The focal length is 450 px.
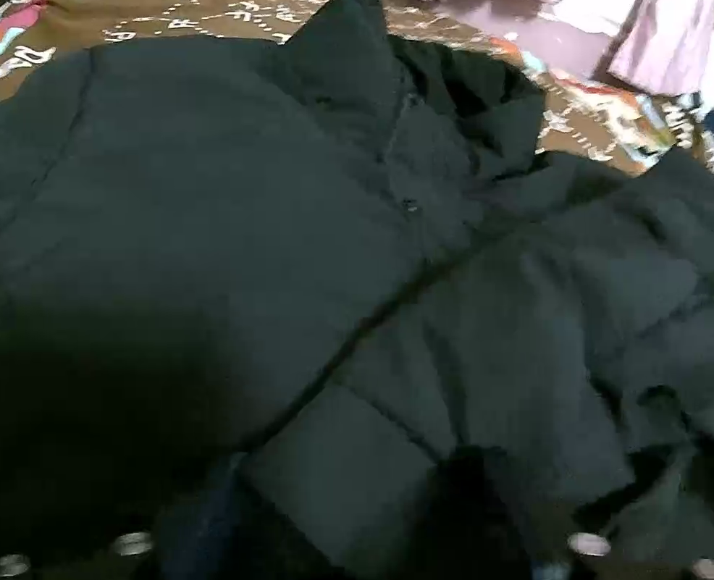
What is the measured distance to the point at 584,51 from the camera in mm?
1015

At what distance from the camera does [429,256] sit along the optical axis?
0.225m

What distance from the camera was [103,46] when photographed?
203 mm

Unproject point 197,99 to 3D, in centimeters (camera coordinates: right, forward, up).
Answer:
(-7.8, 19.5, 9.6)

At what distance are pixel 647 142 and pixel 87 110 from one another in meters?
1.127

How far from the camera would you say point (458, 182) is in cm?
30.3

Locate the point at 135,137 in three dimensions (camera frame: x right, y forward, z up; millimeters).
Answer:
(-93, 164, 67)

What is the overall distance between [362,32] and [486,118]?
0.412 ft

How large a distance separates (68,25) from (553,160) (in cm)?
56.5

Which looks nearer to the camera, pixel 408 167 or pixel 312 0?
pixel 408 167

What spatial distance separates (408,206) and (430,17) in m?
0.751

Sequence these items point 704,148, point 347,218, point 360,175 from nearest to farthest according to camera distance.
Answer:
point 347,218 → point 360,175 → point 704,148

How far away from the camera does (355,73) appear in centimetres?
26.7

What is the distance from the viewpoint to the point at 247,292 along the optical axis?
0.461 feet

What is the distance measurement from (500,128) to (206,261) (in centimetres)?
27.5

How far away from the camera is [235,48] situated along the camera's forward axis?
0.241 meters

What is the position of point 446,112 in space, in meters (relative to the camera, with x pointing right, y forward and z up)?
(0.073, 0.345, 0.149)

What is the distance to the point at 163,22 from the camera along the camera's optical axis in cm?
34.9

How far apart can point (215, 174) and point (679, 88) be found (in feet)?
4.789

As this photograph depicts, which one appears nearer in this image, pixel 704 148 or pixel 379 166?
pixel 379 166

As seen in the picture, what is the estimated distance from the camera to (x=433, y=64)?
1.144 feet

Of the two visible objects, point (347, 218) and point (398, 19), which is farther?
point (398, 19)

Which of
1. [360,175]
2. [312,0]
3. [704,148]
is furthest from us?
[704,148]
